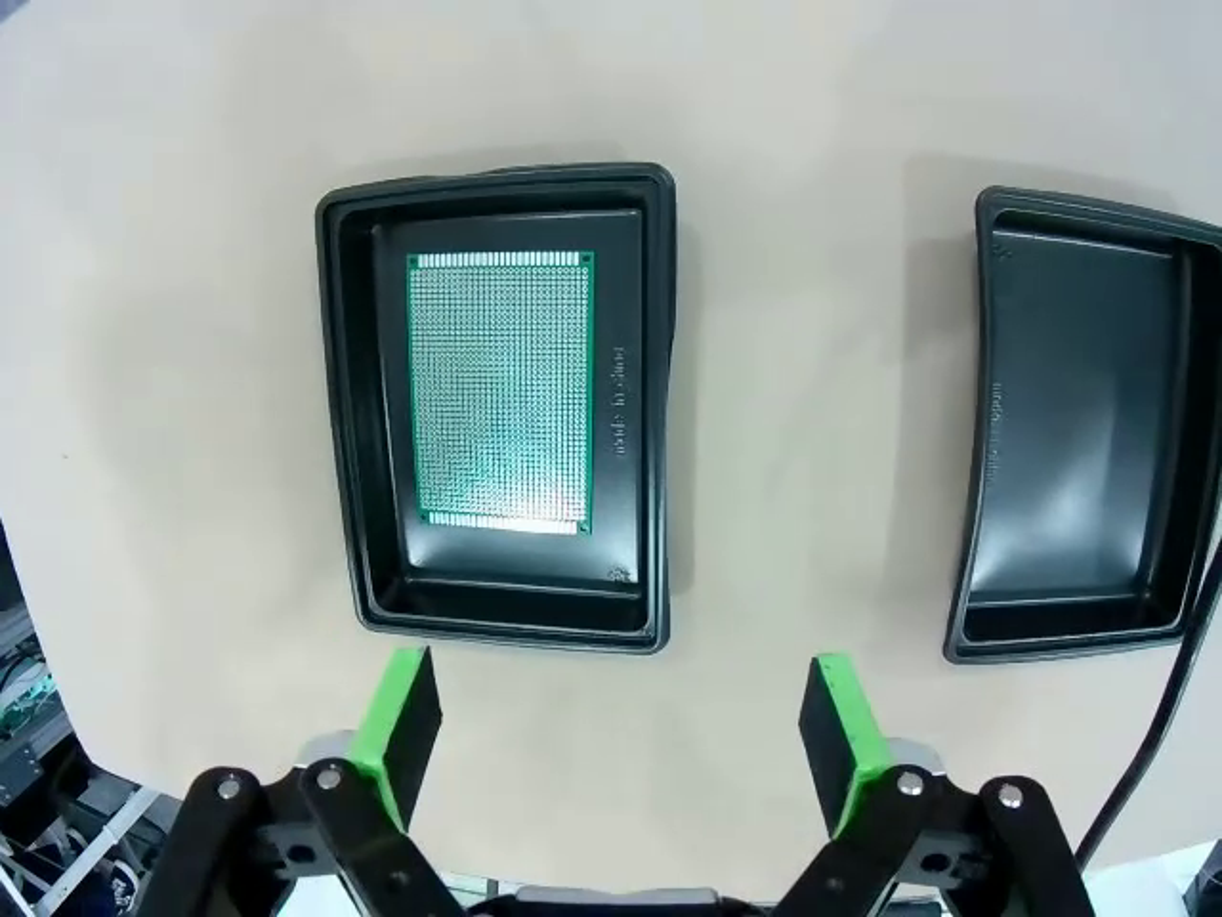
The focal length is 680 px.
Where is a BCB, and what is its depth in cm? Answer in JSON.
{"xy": [503, 394], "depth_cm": 28.3}
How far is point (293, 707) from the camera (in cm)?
35.7
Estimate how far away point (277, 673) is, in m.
0.35
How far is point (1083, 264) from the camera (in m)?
0.23
